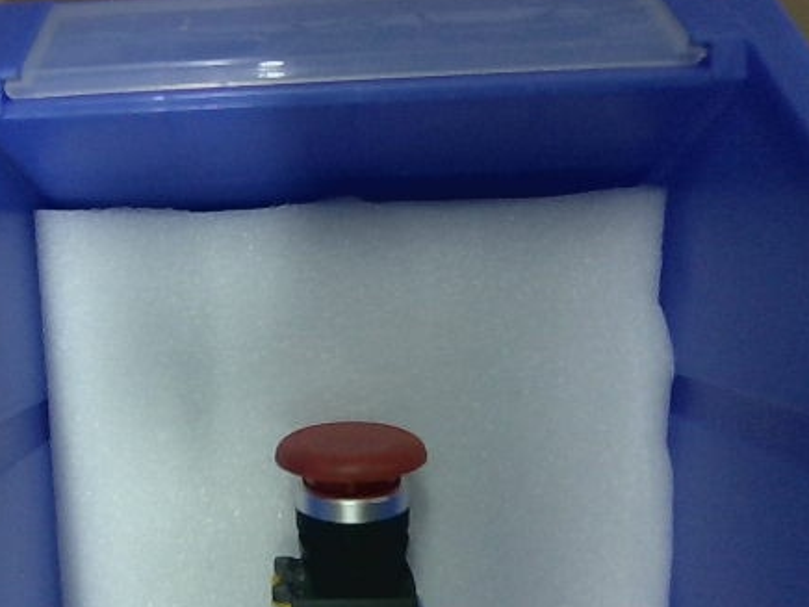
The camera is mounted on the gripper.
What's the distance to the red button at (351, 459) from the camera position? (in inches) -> The camera is 8.2 inches from the red button at (351, 459).
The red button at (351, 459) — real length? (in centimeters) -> It's about 3.7 centimeters long.
